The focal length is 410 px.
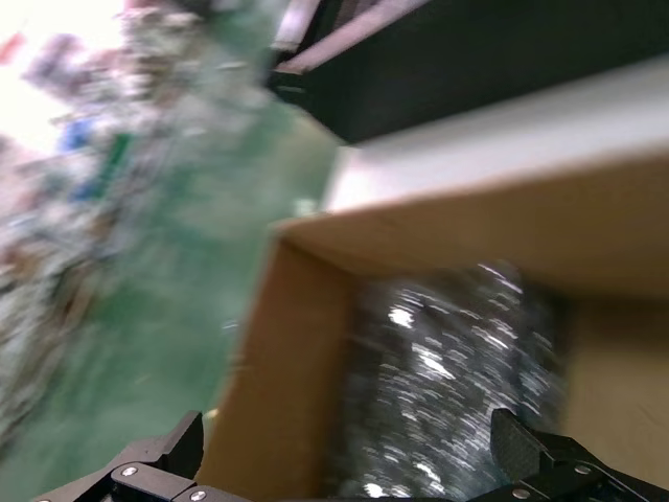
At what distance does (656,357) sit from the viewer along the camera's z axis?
9.47 inches

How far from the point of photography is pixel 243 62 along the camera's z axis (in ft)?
15.035

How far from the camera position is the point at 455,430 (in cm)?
28.4

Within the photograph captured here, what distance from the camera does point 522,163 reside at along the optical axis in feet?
1.230

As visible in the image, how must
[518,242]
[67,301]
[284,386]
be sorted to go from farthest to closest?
[67,301], [284,386], [518,242]

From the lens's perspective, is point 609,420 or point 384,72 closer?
point 609,420

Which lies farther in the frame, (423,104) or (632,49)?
(423,104)

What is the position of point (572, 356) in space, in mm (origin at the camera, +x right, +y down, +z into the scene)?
(162, 72, 273)

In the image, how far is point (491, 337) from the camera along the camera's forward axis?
0.947 ft

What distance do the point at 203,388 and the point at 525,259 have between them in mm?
2231

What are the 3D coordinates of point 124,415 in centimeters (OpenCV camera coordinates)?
(-146.5, 118.0, 288.0)

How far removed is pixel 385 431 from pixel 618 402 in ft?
0.532

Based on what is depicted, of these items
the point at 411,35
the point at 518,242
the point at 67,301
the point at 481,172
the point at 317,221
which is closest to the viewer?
the point at 518,242

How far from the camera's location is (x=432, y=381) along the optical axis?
0.312m

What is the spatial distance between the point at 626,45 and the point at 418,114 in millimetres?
210

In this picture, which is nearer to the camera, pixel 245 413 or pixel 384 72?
pixel 245 413

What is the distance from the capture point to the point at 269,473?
0.307 metres

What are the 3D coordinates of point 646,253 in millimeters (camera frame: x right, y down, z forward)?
(156, 2, 201)

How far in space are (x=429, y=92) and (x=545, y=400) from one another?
0.317 meters

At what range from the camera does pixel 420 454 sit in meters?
0.295

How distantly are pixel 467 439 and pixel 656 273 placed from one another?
0.153 m

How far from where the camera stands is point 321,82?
475 mm

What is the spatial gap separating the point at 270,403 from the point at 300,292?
88mm
